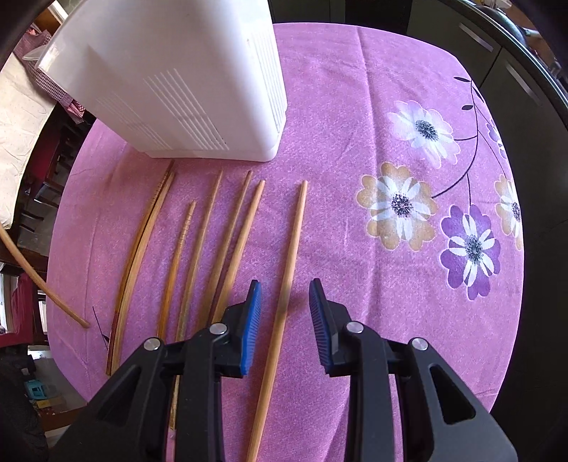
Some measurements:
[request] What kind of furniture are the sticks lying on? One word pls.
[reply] Table
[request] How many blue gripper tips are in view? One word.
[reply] Two
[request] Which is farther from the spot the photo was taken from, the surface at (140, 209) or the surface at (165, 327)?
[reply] surface at (140, 209)
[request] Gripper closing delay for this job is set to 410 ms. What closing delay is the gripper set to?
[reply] 410 ms
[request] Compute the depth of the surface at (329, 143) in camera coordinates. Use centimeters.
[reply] 15.4
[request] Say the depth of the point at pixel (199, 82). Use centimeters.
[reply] 7.8
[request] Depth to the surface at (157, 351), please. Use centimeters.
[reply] 6.2
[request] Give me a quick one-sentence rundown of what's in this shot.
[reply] A black gripper with blue tips is poised around a thin wooden stick on a purple cloth, with more sticks and a white plastic object nearby.
